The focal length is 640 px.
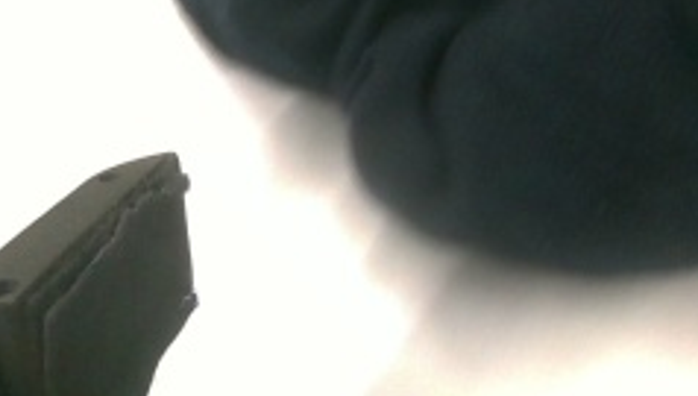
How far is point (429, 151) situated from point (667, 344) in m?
0.07

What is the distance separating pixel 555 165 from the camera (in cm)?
12.6

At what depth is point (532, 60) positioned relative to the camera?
0.12m

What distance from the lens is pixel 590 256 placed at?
130 millimetres

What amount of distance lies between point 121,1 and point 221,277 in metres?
0.14

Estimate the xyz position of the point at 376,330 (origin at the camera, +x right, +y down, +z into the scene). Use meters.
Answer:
(0.007, 0.032, 0.161)

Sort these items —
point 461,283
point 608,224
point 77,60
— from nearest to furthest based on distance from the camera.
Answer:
point 608,224 → point 461,283 → point 77,60

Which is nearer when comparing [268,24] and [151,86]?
[268,24]

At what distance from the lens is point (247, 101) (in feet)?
0.69

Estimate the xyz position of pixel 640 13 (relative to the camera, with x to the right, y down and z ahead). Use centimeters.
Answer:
(5.5, -3.5, 11.3)

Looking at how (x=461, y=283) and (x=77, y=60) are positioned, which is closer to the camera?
(x=461, y=283)

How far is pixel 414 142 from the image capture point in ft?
0.45

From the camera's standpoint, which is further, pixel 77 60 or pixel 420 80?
pixel 77 60

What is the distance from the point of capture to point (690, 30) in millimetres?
103

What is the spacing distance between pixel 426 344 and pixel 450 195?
1.60 inches

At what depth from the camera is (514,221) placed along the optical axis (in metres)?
0.13

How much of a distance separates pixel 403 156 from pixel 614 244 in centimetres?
4.7

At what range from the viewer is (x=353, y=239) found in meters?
0.18

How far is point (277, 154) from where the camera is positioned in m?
0.20

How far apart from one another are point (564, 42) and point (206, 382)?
0.11 metres

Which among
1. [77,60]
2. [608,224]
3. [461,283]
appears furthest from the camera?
[77,60]

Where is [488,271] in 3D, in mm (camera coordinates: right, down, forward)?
(37, 19, 166)

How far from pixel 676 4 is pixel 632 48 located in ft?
0.04
